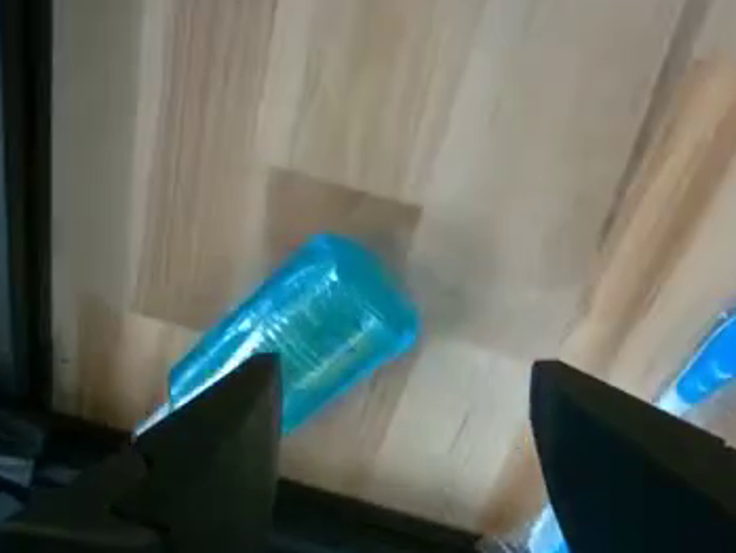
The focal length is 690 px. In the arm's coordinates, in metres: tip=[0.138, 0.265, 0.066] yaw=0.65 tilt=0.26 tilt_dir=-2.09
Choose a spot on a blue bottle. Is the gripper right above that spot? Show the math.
Blue bottle: at (327, 315)
Spot straight below the gripper: (448, 244)
Error right in the image ≈ -0.023 m
Error up in the image ≈ -0.010 m
Image right, in the arm's axes = (cos(yaw), sin(yaw)) = (cos(0.65), sin(0.65)) = (0.796, 0.605)
Image up, in the arm's axes = (-sin(yaw), cos(yaw)) = (-0.605, 0.796)
Move = error right × image right + error up × image up = -0.023 × (0.796, 0.605) + (-0.010) × (-0.605, 0.796) = (-0.012, -0.022) m
New position = tip + move = (0.138, 0.265) + (-0.012, -0.022) = (0.126, 0.243) m
Distance to move = √((-0.012)² + (-0.022)²) = 0.025 m
Lined up (within 0.02 m)? 0.025 ≥ 0.02, so no
